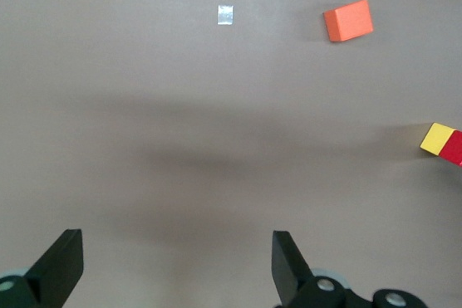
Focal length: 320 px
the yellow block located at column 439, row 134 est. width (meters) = 0.04
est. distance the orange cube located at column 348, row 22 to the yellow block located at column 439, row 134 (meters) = 0.26
